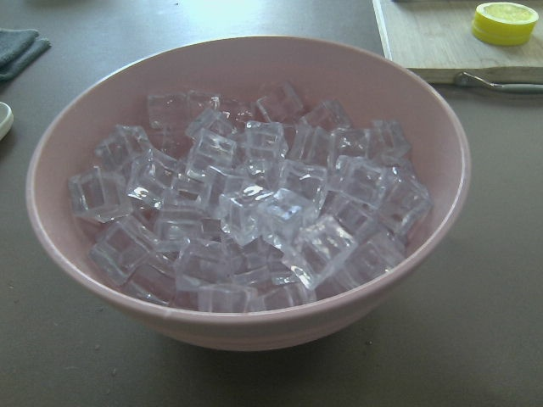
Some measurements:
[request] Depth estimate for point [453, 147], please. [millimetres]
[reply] Approximately 185 millimetres.
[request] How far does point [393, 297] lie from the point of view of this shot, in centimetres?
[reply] Approximately 23.4 centimetres.
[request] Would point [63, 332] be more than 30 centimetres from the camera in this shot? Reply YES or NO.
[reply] NO.
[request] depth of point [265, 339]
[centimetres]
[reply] Approximately 14.8 centimetres.
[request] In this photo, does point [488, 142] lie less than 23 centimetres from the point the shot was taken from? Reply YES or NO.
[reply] NO.
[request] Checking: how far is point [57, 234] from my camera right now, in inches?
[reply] Approximately 6.7 inches.
